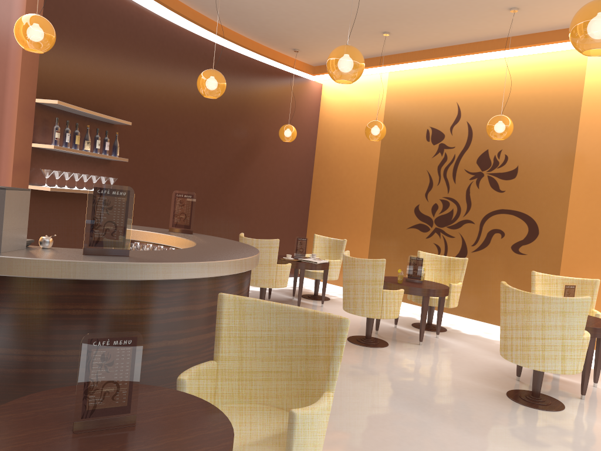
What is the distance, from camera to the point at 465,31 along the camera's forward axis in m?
6.88

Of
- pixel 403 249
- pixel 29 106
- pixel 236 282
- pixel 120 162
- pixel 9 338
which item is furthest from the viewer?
pixel 403 249

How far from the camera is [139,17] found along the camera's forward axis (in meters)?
6.62

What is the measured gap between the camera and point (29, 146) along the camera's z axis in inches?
206

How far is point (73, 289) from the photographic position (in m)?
2.78

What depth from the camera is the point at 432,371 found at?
5.16 m

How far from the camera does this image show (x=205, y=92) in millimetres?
5255

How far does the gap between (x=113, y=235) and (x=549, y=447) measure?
3.27m

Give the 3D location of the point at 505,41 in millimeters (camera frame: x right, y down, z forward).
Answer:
(2737, -2447, 6944)

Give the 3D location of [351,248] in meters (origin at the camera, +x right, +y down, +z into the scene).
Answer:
(0.90, 0.41, 9.21)

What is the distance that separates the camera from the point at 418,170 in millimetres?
8322

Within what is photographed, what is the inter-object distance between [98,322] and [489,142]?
6.27 m

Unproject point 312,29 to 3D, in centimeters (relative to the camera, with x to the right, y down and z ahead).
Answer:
(17, -280, 745)

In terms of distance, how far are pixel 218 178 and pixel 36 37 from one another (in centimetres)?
438

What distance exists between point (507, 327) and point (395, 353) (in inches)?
57.6

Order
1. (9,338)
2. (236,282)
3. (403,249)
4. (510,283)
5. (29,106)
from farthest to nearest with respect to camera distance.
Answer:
(403,249), (510,283), (29,106), (236,282), (9,338)

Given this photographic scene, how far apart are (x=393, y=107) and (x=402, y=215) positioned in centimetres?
184

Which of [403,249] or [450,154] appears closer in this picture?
[450,154]

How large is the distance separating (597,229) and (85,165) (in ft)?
20.5

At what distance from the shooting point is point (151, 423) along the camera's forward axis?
1876mm

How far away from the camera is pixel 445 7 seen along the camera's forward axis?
6180 millimetres

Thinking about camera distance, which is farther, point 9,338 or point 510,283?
point 510,283

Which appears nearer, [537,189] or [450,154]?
[537,189]
